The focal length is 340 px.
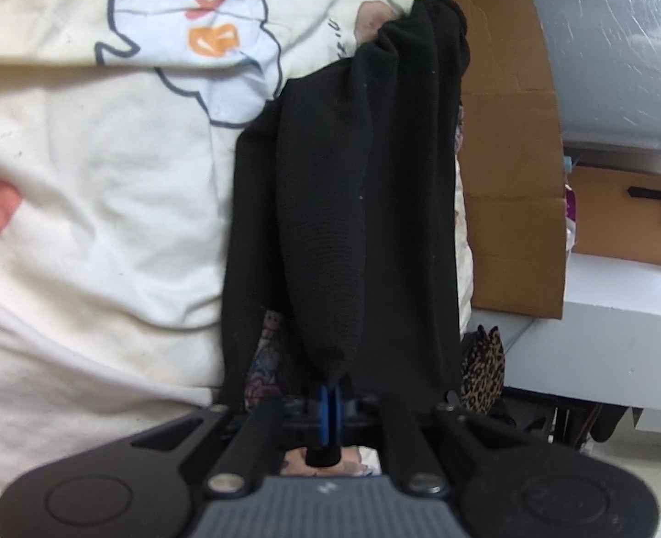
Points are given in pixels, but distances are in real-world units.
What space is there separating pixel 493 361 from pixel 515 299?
145 millimetres

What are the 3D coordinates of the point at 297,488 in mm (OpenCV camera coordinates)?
(-6, 41, 55)

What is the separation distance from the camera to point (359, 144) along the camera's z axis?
17.2 centimetres

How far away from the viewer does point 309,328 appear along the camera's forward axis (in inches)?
5.78

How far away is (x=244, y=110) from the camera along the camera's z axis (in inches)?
6.54

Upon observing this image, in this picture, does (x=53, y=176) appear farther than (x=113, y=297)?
No

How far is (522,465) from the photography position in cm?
5.7

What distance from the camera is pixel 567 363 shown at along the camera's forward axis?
612mm

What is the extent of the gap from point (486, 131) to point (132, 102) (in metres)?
0.629

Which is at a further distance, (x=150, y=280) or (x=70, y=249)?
(x=150, y=280)

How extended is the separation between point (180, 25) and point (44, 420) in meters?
0.186

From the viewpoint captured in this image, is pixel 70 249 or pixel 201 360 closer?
pixel 70 249

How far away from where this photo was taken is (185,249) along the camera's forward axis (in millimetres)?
150

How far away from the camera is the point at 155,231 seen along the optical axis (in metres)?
0.137

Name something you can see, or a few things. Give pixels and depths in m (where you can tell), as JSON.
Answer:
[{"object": "grey wrapped roll", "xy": [614, 56]}, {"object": "cardboard box", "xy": [508, 172], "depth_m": 0.572}, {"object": "black garment", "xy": [343, 199], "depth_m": 0.160}, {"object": "cream sheet", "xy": [91, 218], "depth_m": 0.114}]

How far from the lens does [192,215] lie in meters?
0.151

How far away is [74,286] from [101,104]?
76 millimetres

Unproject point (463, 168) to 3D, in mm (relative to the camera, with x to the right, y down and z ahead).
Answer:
(260, -202, 623)
